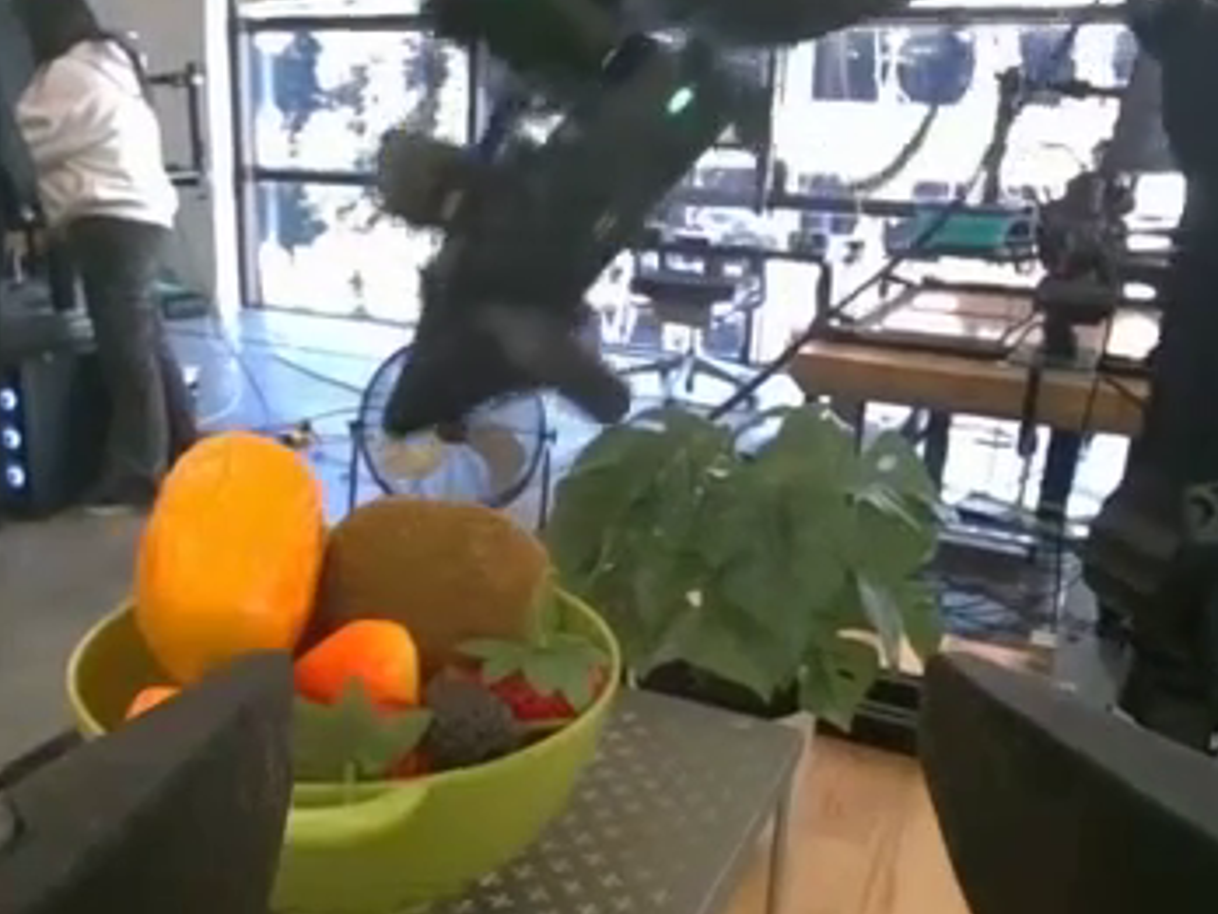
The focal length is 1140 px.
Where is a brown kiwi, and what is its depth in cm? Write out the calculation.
Location: (435, 565)
Endpoints: (330, 550), (529, 617)
Span in the image = sqrt((529 - 330)^2 + (617 - 550)^2) = 210 px
True span ≈ 6.0 cm
Distance from the camera = focal length * true span / span in the image = 1140 * 6.0 / 210 = 32.6 cm
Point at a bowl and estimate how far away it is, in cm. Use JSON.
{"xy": [397, 842], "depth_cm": 25.3}
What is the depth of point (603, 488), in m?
0.504
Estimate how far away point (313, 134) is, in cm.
486.7
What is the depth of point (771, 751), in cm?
41.4
